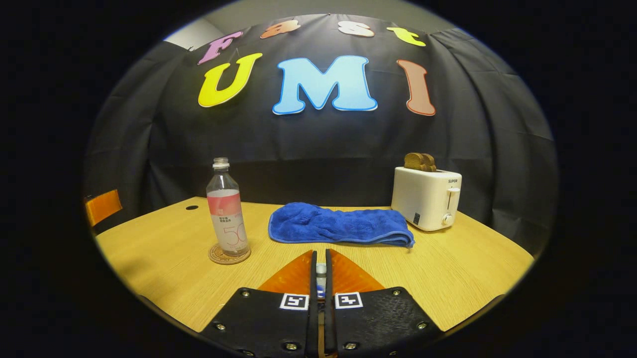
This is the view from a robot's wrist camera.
Is pixel <414, 130> more in the foreground than the white toaster at pixel <427, 199>? Answer yes or no.
Answer: no
Is the bottle at pixel <227, 219> nearer to the camera than the blue towel at pixel <338, 224>, or the other way round?
Answer: Should be the bottle.
distance camera pixel <328, 247>
(Unit: millimeters) A rough figure will do.
Answer: Looks like 295 millimetres.
In this image, which is closer: pixel <229, 246> or pixel <375, 164>?
Answer: Closer: pixel <229, 246>
